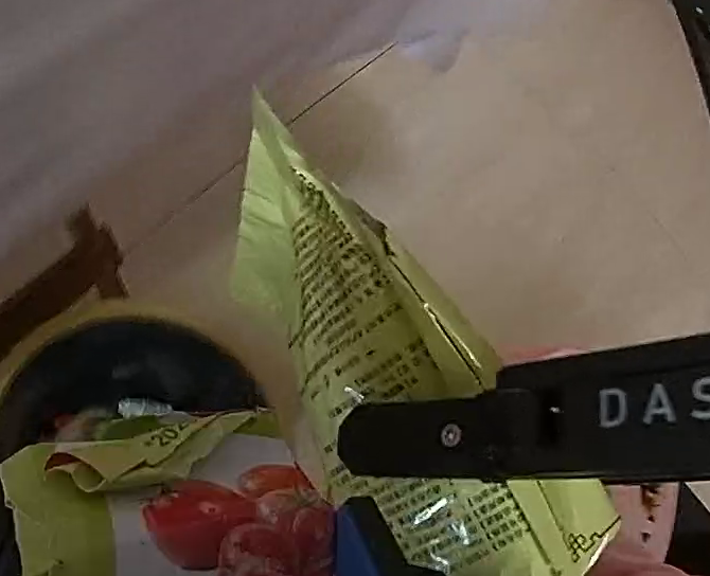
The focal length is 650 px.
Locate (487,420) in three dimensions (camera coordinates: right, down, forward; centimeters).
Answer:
(2.5, 2.3, 11.4)

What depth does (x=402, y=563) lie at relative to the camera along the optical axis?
9.2cm

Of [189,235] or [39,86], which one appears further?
[189,235]

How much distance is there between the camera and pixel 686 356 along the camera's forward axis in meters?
0.093

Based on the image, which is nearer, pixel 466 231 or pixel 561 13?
pixel 466 231

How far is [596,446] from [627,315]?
2.975ft

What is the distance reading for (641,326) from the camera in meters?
0.927

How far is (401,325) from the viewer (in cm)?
15.3

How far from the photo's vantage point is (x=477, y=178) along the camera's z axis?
35.65 inches

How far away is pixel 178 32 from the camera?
12.9 cm

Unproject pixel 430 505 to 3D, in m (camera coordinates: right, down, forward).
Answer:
(0.020, 0.051, 0.149)

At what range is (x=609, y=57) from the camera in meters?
1.179

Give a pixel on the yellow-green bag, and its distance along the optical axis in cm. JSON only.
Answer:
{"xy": [368, 346], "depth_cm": 15.6}

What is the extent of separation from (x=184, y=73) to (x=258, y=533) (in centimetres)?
10.2

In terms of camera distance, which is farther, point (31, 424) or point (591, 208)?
point (591, 208)

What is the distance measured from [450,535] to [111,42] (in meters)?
0.132

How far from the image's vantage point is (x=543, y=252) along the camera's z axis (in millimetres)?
900

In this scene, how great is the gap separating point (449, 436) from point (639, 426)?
40 millimetres

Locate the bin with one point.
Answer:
(39, 389)
